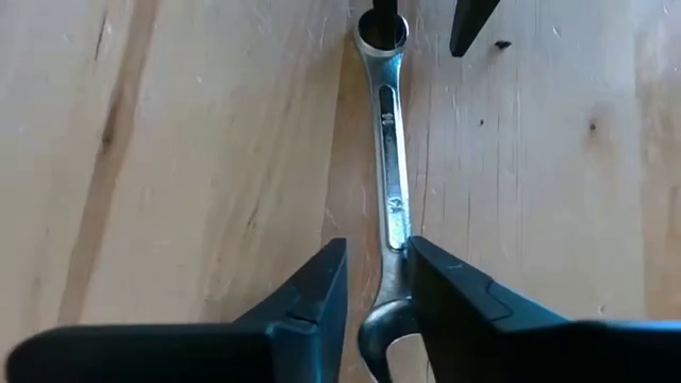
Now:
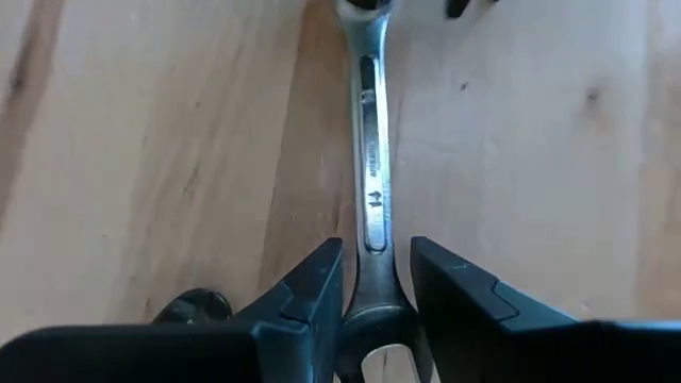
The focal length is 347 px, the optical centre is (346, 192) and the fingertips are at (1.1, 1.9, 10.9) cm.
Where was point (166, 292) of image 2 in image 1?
[236, 309]
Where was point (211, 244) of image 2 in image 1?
[273, 267]
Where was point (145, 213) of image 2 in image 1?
[215, 244]
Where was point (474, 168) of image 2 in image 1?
[493, 191]
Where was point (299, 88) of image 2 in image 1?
[341, 128]
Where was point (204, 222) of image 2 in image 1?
[266, 249]
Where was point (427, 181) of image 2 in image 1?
[455, 204]
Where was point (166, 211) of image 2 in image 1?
[233, 241]
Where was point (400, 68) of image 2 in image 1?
[426, 106]
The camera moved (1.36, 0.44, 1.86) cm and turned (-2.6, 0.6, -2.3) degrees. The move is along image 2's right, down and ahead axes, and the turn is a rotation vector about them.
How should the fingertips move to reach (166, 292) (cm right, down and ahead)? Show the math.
In image 1: (236, 309)
Lens distortion: small
Corrected for the turn = (236, 309) rotated by (2.6, -0.6, 2.3) degrees = (229, 288)
Parallax in x = 229 - 166 = 63 px
Pixels from centre = 229 - 346 = -117 px
Depth = (focal length * move right - pixels from centre * move ahead) / parallax = (347 * 1.36 - (-117) * 1.86) / 63 = (471.92 - (-217.62)) / 63 = 689.54 / 63 = 10.9 cm
Right of the camera = (x - centre x) * depth / focal length = (166 - 346) * 10.9 / 347 = -5.7 cm
Down from the camera = (y - centre y) * depth / focal length = (292 - 192) * 10.9 / 347 = 3.1 cm
Offset = (right, down, depth) - fingertips = (-5.7, 3.1, 10.9) - (1.1, 1.9, 10.9) = (-6.8, 1.2, 0.0) cm
Between the fingers? no
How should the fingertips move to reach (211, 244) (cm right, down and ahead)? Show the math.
In image 1: (273, 267)
Lens distortion: small
Corrected for the turn = (273, 267) rotated by (2.6, -0.6, 2.3) degrees = (267, 248)
Parallax in x = 267 - 211 = 56 px
Pixels from centre = 267 - 346 = -79 px
Depth = (focal length * move right - pixels from centre * move ahead) / parallax = (347 * 1.36 - (-79) * 1.86) / 56 = (471.92 - (-146.94)) / 56 = 618.86 / 56 = 11.1 cm
Right of the camera = (x - centre x) * depth / focal length = (211 - 346) * 11.1 / 347 = -4.3 cm
Down from the camera = (y - centre y) * depth / focal length = (244 - 192) * 11.1 / 347 = 1.7 cm
Offset = (right, down, depth) - fingertips = (-4.3, 1.7, 11.1) - (1.1, 1.9, 10.9) = (-5.4, -0.2, 0.2) cm
Between the fingers? no
